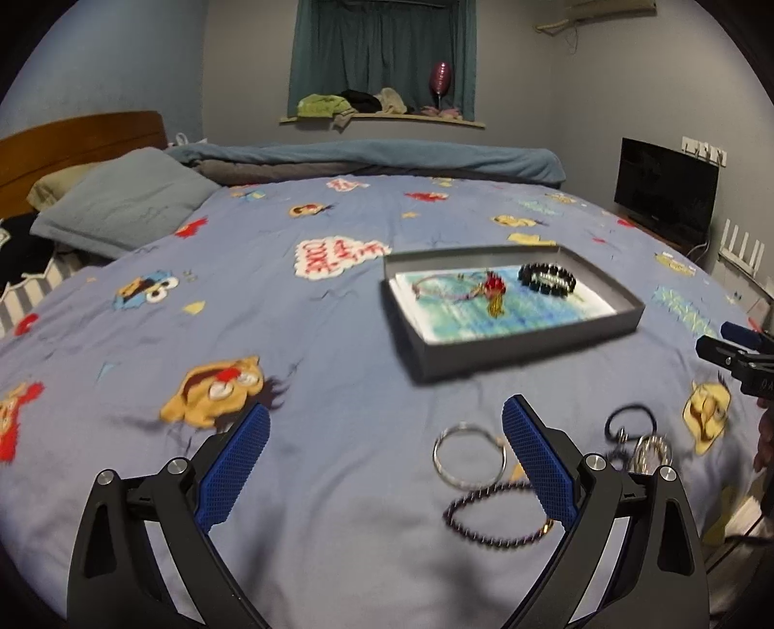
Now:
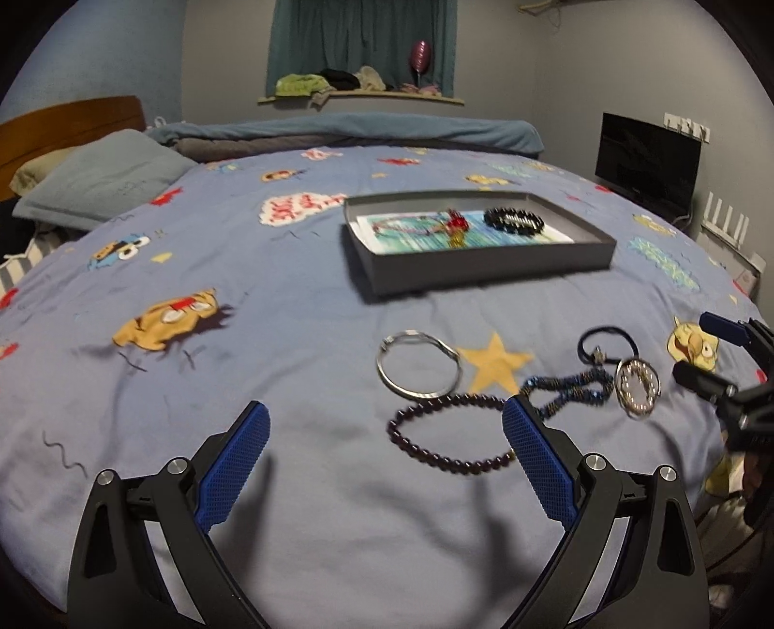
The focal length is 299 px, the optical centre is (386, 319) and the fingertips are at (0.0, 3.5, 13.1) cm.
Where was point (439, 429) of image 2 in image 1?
[486, 514]
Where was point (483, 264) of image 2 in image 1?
[524, 345]
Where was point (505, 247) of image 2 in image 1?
[544, 330]
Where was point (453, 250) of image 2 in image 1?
[498, 334]
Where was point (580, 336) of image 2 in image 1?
[608, 416]
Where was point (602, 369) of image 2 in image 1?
[624, 449]
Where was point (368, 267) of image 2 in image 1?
[418, 348]
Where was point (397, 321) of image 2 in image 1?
[448, 409]
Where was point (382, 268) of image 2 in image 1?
[433, 355]
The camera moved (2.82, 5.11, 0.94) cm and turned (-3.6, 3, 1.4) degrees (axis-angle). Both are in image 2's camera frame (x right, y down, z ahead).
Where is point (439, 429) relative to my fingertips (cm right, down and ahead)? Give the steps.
Match in image 1: (486, 514)
Lens distortion: too large to triangulate
Estimated depth: about 14.7 cm
Right of the camera: about 2.7 cm
Down from the camera: about 5.7 cm
From the fingertips = (right, down, depth) - fingertips = (2.7, 5.7, 14.7) - (0.0, 3.5, 13.1) = (2.7, 2.2, 1.6) cm
If I closed now, would that point be between the fingertips? no
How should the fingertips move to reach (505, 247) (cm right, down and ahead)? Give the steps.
Match in image 1: (544, 330)
Lens distortion: too large to triangulate
Estimated depth: about 23.1 cm
Right of the camera: about 9.9 cm
Down from the camera: about -6.0 cm
From the fingertips = (right, down, depth) - fingertips = (9.9, -6.0, 23.1) - (0.0, 3.5, 13.1) = (9.9, -9.5, 10.0) cm
If I closed now, would that point be between the fingertips? no
